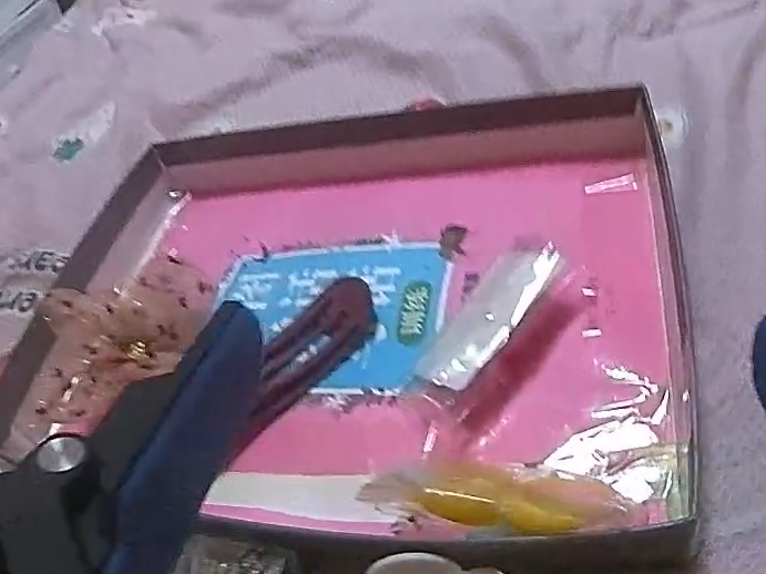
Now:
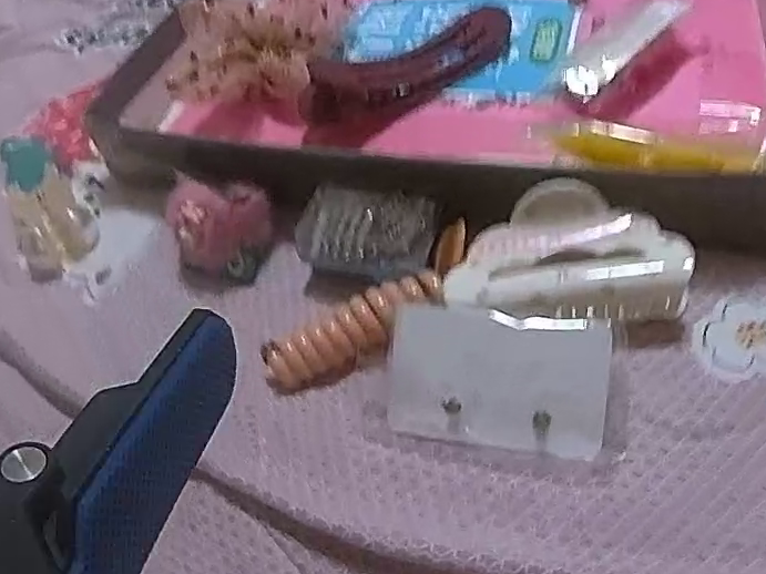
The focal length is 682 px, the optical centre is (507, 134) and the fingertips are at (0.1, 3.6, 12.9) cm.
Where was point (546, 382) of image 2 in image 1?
out of view
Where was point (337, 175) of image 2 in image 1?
[199, 528]
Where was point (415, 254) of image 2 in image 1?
out of view
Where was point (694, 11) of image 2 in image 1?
[579, 245]
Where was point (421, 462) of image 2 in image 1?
out of view
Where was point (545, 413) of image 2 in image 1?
out of view
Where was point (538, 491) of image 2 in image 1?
out of view
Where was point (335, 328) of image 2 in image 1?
out of view
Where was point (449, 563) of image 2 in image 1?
out of view
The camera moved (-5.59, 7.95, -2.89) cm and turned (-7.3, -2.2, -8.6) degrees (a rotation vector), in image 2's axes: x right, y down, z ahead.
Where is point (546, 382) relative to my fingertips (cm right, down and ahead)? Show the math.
Same point in image 1: out of view, so can't triangulate
Depth ≈ 18.2 cm
Right of the camera ≈ 1.1 cm
Down from the camera ≈ 7.0 cm
From the fingertips = (right, down, depth) − fingertips = (1.1, 7.0, 18.2) − (0.1, 3.6, 12.9) = (1.0, 3.4, 5.3) cm
Between the fingers? no
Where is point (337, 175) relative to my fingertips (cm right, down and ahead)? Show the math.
Same point in image 1: (199, 528)
Lens distortion: too large to triangulate
Depth ≈ 23.7 cm
Right of the camera ≈ -6.1 cm
Down from the camera ≈ 1.5 cm
From the fingertips = (right, down, depth) − fingertips = (-6.1, 1.5, 23.7) − (0.1, 3.6, 12.9) = (-6.2, -2.1, 10.8) cm
Between the fingers? no
